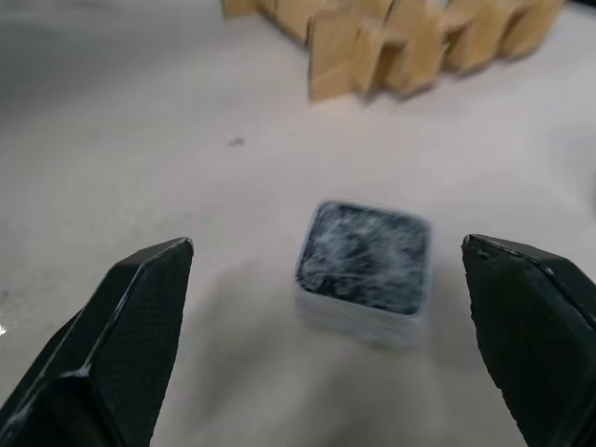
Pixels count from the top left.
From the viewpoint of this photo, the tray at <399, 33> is 8 in away.
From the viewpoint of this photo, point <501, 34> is 9 in away.
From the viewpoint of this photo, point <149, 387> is 3 in away.
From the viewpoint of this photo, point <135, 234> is 6 in away.
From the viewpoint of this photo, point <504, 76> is 9 in away.
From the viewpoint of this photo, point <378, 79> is 9 in away.
